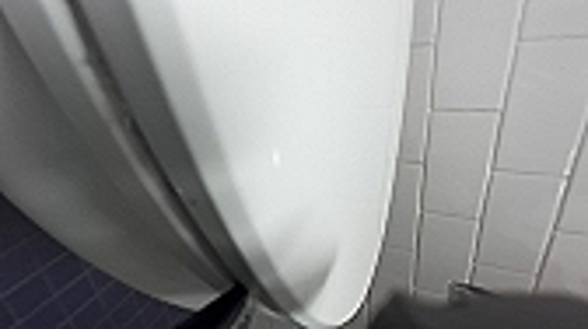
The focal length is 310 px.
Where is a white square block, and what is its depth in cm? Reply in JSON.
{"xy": [547, 110], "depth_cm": 33.8}
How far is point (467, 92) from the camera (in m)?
0.36
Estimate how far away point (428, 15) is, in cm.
34.6
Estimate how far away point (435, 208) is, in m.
0.43
